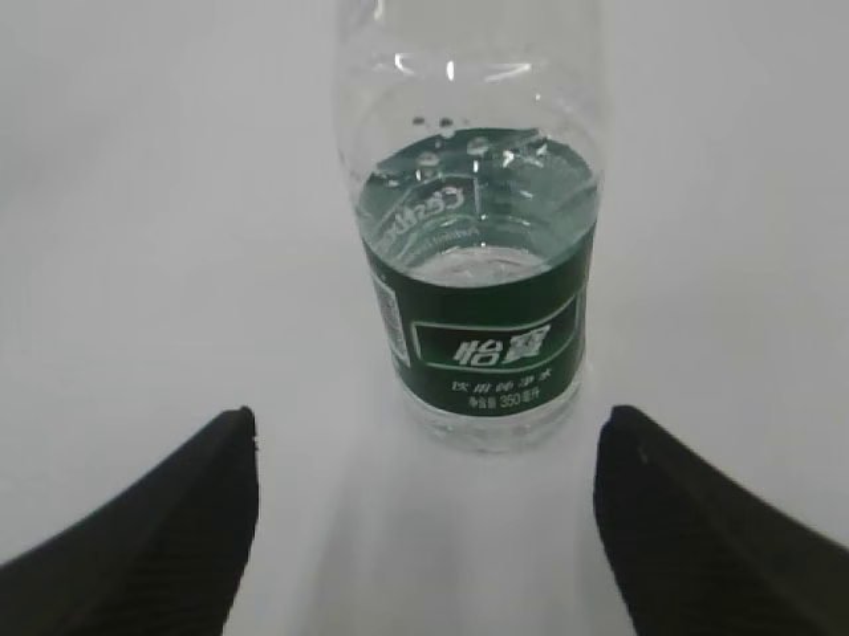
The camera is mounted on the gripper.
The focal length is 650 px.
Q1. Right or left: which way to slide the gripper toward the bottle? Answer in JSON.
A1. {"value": "right"}

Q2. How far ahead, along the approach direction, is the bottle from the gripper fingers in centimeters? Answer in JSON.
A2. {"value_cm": 25.3}

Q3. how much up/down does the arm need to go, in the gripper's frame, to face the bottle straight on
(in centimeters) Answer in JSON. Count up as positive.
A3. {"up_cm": 2.5}

